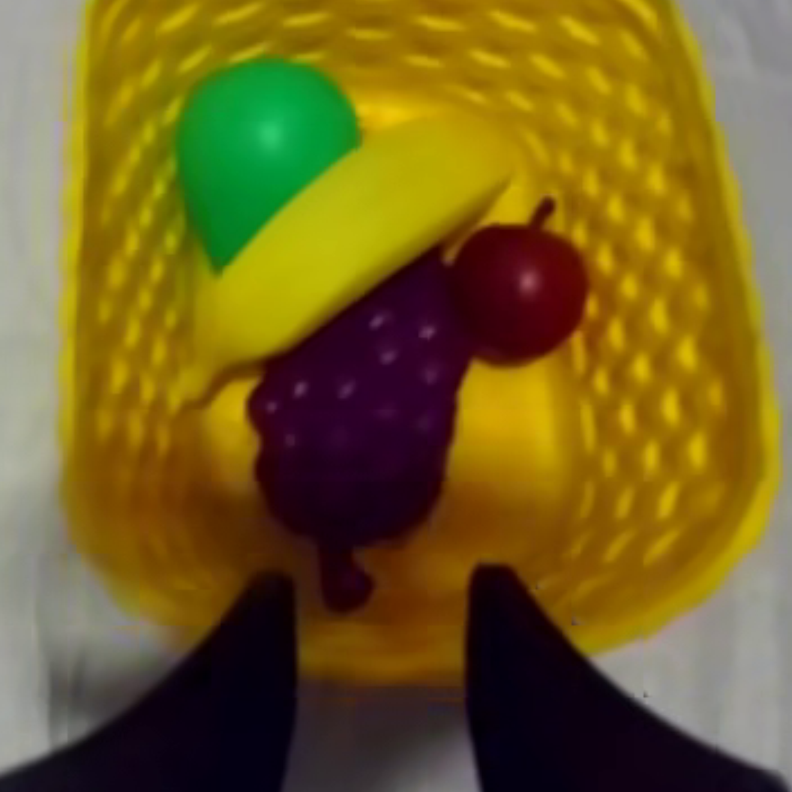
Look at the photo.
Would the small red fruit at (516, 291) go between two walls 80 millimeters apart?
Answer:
Yes.
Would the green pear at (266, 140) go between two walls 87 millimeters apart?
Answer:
Yes.
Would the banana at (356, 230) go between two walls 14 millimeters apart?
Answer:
No.
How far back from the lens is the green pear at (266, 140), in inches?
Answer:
9.9 inches.
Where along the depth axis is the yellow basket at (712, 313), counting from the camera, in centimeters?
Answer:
24.4 centimeters.
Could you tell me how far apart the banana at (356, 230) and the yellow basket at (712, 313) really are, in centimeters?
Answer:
10.5 centimeters.
